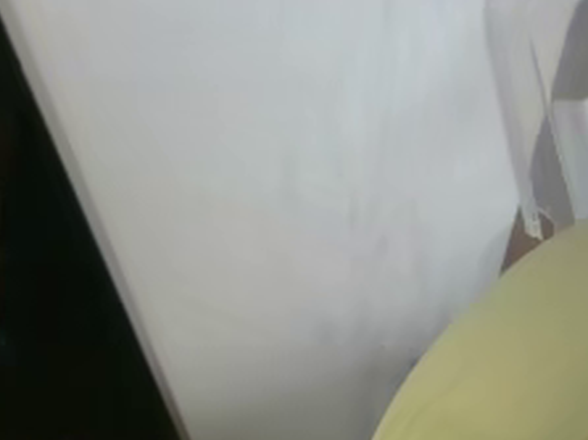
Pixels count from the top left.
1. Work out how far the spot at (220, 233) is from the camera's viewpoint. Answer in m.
0.766m
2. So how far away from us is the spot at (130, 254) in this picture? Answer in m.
0.789m
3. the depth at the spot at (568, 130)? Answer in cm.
31.5cm
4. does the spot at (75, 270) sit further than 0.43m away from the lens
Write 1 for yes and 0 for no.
1
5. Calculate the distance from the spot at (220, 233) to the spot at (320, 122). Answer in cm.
16.2cm
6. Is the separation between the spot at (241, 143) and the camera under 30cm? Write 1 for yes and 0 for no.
0
